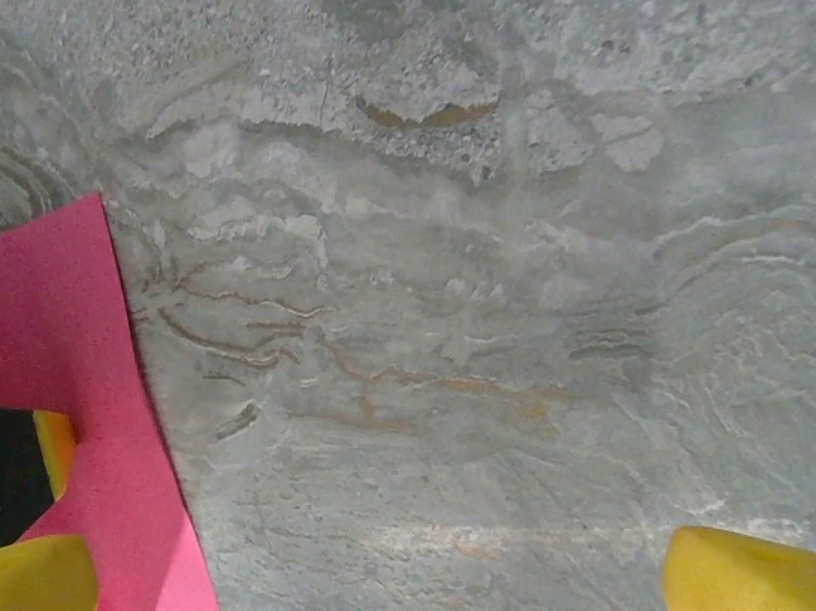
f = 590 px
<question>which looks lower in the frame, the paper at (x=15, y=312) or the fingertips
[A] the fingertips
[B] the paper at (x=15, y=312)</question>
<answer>[A] the fingertips</answer>
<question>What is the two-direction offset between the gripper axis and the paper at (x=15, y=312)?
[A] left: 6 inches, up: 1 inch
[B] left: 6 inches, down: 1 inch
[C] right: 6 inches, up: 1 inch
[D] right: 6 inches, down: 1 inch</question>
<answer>[B] left: 6 inches, down: 1 inch</answer>
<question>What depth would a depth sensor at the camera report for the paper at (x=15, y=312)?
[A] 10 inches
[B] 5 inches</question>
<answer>[A] 10 inches</answer>
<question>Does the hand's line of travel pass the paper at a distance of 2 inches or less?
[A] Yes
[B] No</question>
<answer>[B] No</answer>
